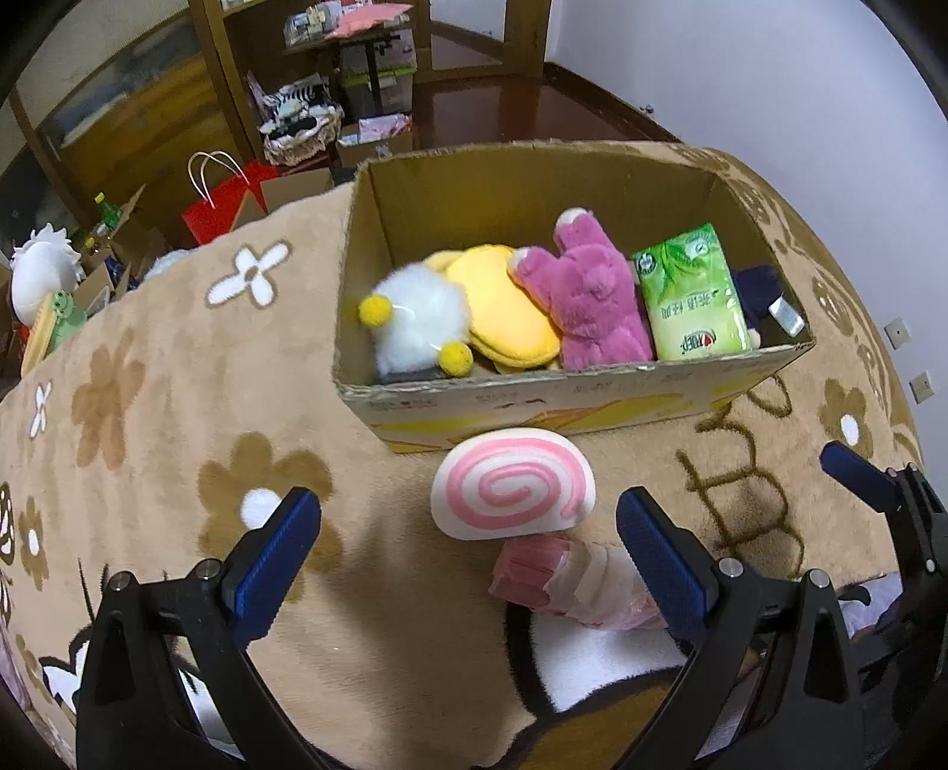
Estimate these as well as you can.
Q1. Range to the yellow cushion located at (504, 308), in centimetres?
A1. 20.5 cm.

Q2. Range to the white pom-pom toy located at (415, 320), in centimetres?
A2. 17.2 cm.

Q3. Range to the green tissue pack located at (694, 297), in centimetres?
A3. 15.4 cm.

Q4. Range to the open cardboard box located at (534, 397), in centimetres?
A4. 14.2 cm.

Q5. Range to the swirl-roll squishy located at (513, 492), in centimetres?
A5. 16.2 cm.

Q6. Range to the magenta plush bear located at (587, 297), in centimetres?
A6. 17.9 cm.

